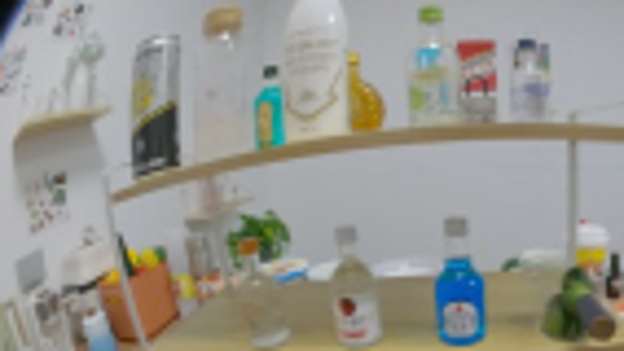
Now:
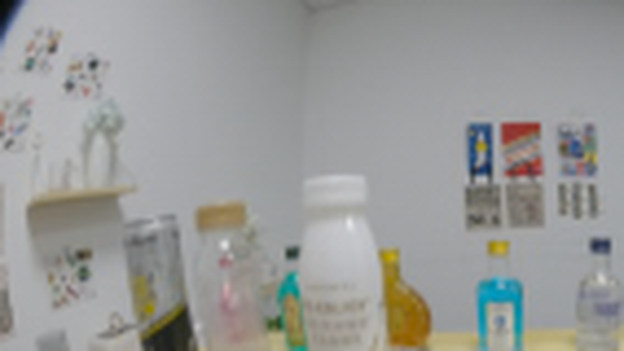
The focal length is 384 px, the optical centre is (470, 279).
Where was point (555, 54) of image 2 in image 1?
out of view
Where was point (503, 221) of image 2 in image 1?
hidden
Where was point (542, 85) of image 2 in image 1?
[498, 7]
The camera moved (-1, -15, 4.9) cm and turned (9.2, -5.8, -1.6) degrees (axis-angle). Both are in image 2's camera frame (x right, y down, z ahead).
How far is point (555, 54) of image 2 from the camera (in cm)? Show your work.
Same point in image 1: out of view, so can't triangulate
Depth ≈ 181.4 cm
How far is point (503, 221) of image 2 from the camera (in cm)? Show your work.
Same point in image 1: hidden, so can't triangulate
Depth ≈ 200.1 cm
